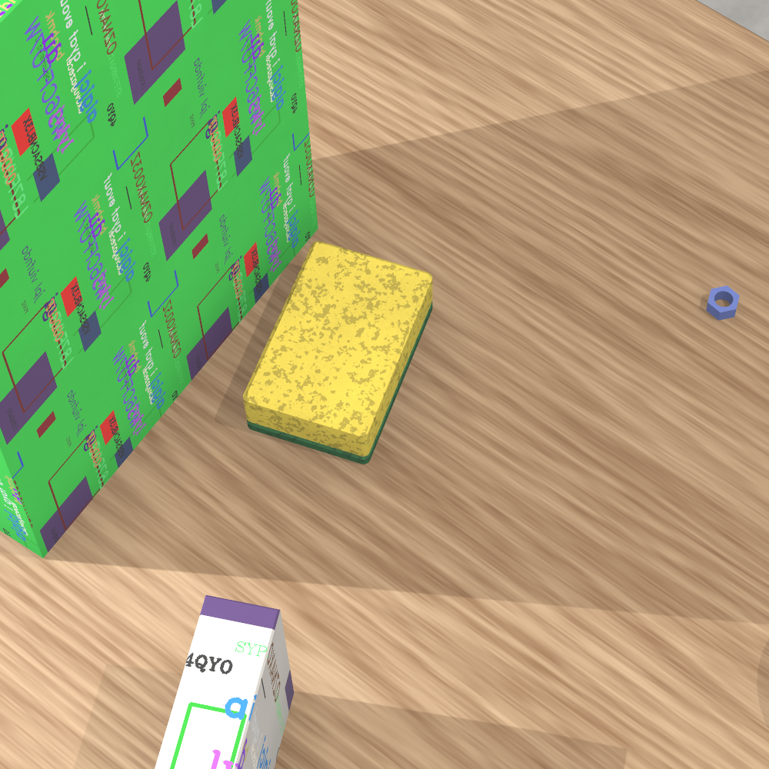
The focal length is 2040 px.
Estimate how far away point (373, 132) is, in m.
0.962
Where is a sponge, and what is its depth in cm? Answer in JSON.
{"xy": [339, 352], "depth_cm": 86.9}
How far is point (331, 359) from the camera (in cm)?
86.7
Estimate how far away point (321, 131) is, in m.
0.963
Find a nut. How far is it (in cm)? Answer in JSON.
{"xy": [724, 295], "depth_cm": 90.7}
